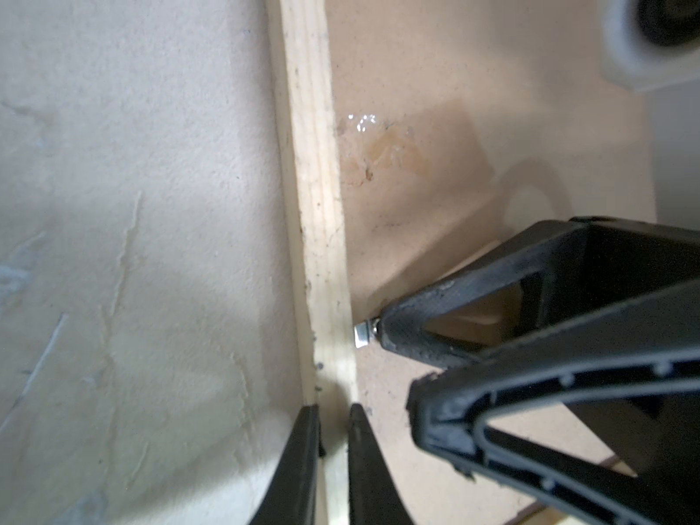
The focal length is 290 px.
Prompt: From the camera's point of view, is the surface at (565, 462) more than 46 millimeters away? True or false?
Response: true

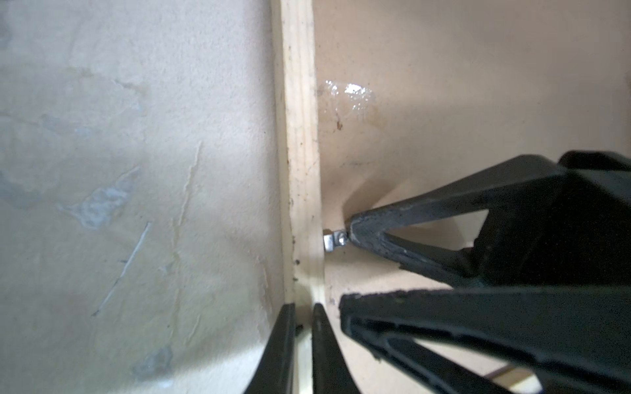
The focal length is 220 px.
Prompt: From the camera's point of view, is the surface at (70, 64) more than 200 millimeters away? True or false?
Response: false

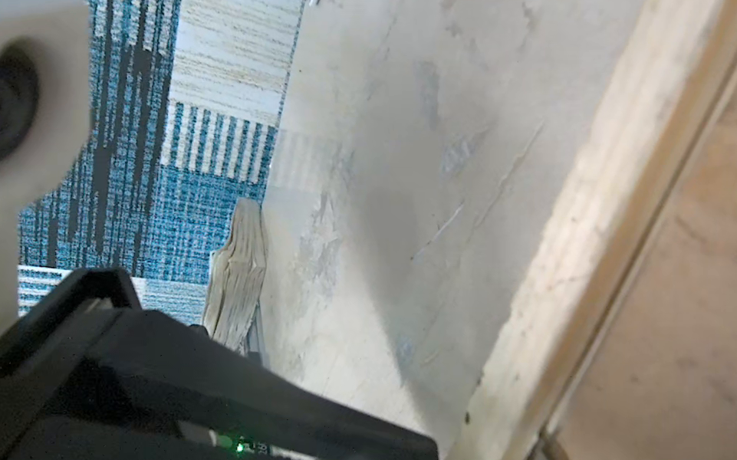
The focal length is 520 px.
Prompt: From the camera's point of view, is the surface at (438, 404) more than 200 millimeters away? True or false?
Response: false

